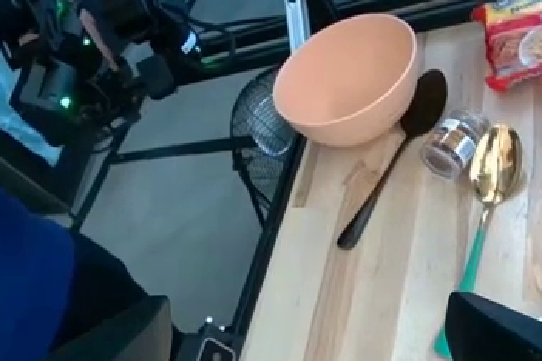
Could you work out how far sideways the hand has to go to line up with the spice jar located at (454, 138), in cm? Probably 14.4 centimeters right.
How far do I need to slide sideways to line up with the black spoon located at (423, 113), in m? 0.139 meters right.
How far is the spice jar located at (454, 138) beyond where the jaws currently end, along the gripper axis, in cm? That'd be 33.4 centimeters.
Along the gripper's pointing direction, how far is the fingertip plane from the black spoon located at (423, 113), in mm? Around 412 millimeters forward.
